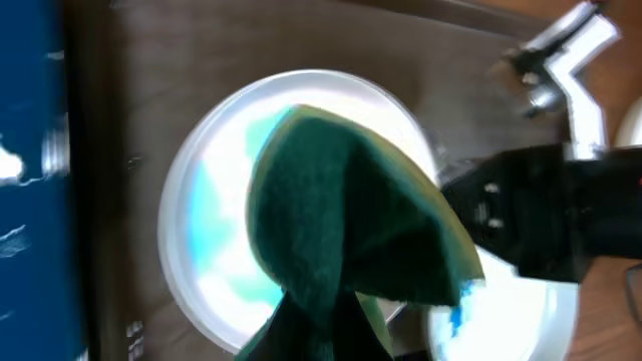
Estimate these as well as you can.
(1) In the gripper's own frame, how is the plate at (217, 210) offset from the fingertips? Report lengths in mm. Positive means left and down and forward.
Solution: [64, 32, 101]
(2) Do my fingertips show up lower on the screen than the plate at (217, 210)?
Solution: Yes.
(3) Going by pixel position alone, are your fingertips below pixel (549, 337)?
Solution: No.
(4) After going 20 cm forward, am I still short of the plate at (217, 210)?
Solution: No.
